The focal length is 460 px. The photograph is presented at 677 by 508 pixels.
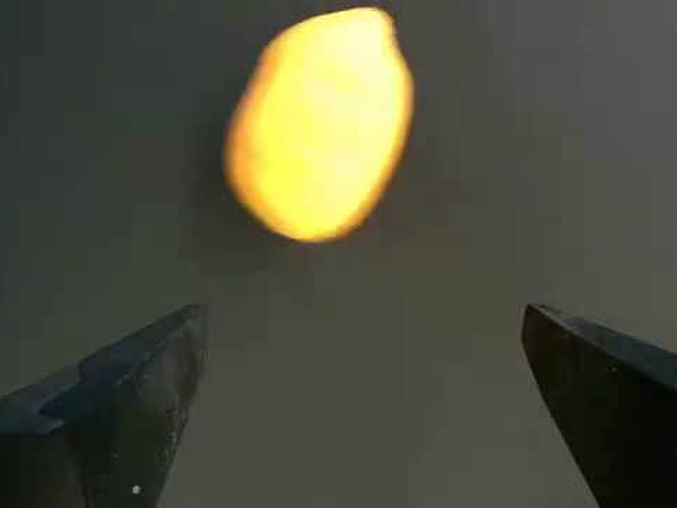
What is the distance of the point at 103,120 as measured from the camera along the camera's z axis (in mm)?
182

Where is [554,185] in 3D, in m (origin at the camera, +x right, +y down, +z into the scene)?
(0.095, -0.030, 0.200)

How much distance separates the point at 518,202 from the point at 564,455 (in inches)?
5.49

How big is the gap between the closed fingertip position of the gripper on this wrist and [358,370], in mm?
115

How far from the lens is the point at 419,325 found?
0.703ft

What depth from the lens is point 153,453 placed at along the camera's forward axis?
0.080 m

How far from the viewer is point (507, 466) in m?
0.238

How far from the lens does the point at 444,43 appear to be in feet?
0.598

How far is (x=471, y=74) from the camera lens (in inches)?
7.32

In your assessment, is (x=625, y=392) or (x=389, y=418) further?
(x=389, y=418)

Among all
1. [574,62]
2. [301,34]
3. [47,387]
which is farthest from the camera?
[574,62]

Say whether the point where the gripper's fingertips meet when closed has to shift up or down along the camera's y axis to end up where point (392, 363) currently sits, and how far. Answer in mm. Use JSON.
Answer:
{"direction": "down", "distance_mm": 33}

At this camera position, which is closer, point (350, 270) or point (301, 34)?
point (301, 34)

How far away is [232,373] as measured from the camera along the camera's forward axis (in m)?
0.215

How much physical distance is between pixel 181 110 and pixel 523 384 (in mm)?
202

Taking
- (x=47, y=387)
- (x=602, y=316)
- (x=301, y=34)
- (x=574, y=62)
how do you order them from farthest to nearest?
1. (x=602, y=316)
2. (x=574, y=62)
3. (x=301, y=34)
4. (x=47, y=387)

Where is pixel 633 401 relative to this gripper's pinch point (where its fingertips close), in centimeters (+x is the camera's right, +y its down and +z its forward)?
(3.9, 0.5, -3.5)

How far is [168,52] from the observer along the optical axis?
17.7cm

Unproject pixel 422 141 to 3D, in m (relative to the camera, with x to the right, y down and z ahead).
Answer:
(0.035, -0.047, 0.192)

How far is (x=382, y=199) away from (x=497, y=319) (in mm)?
80

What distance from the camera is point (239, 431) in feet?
0.733

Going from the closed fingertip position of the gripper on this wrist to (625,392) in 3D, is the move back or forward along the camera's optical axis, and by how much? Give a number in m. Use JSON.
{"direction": "back", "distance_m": 0.033}

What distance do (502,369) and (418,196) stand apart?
9.6 centimetres

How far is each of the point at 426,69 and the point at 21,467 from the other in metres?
0.181

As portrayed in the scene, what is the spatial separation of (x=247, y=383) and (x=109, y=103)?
0.136 meters

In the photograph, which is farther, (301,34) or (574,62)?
(574,62)

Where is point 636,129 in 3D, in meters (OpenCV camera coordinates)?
(0.128, -0.054, 0.196)
